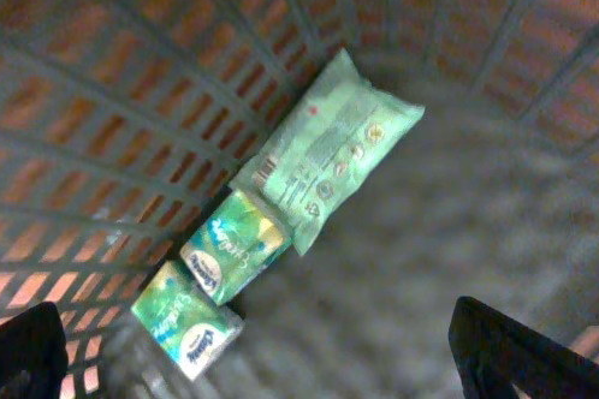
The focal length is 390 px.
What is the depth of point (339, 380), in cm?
26.9
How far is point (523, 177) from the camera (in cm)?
25.0
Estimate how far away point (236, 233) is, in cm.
28.1
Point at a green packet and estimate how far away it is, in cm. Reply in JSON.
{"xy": [193, 327], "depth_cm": 28.7}
